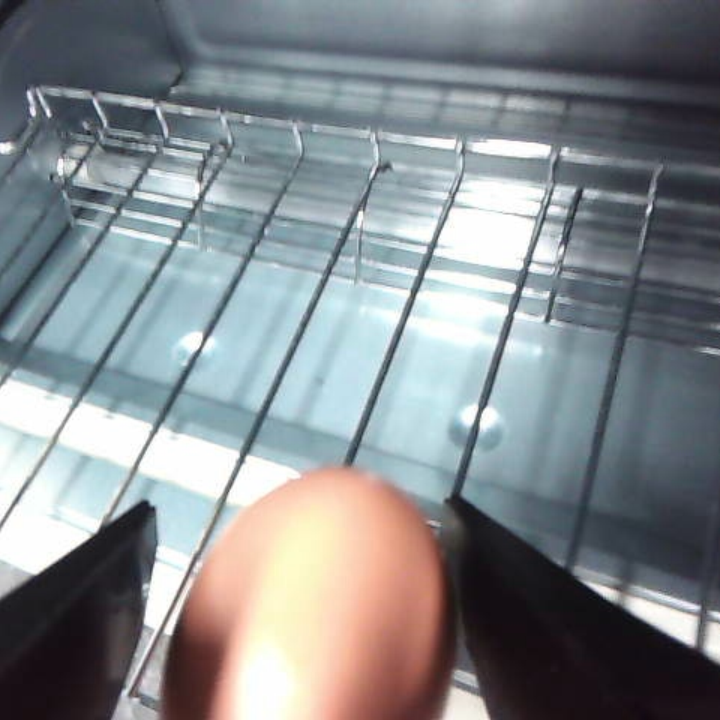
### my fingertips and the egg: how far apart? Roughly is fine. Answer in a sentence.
From the end effector fingertips to the egg it is 3cm.

